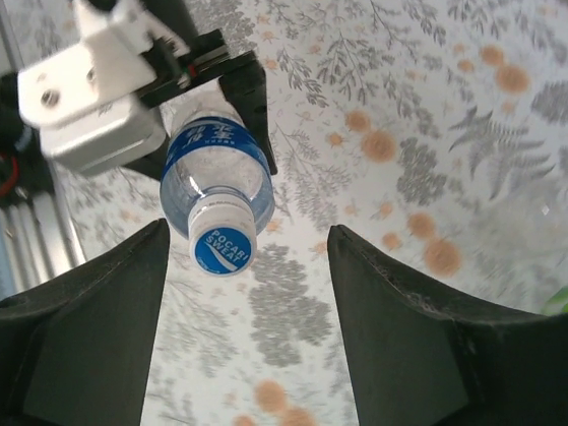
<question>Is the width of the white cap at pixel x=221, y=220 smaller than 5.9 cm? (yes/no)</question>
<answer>Yes.</answer>
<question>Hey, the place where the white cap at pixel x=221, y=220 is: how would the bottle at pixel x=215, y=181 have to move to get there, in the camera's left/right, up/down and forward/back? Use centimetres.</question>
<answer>Right: 0.5 cm, down: 1.6 cm, back: 2.7 cm.</answer>
